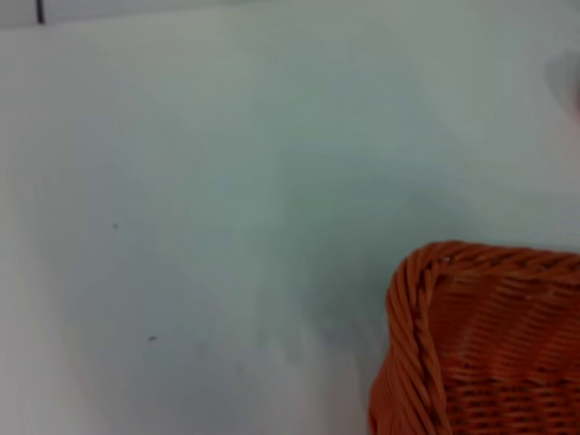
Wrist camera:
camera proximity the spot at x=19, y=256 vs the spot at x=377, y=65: the spot at x=19, y=256
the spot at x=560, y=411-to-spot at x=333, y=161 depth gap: 71 millimetres
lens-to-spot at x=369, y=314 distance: 329 millimetres
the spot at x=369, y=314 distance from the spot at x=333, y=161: 111 millimetres
